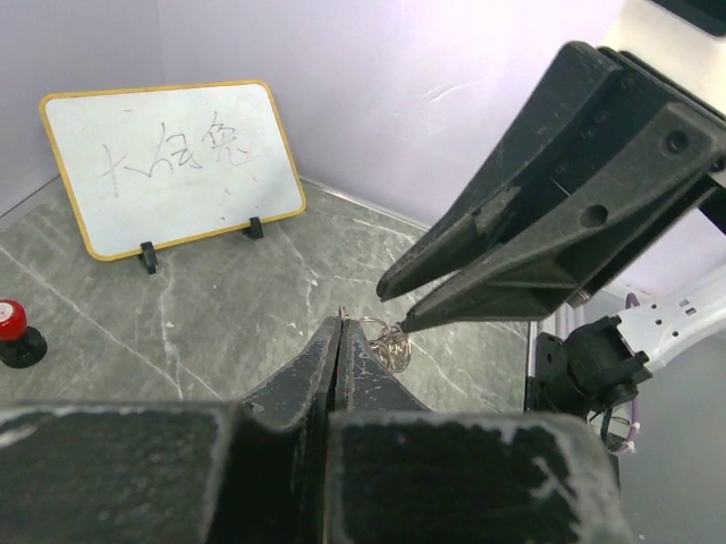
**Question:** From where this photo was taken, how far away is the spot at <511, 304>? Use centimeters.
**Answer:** ~19.5 cm

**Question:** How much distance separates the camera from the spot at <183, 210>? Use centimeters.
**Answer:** ~59.0 cm

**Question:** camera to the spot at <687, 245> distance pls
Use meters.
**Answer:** ~0.707 m

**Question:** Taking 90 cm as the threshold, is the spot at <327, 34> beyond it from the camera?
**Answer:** no

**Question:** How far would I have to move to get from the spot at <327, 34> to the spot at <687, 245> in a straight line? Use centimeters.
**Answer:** ~65.3 cm

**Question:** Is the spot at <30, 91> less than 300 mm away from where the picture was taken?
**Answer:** no

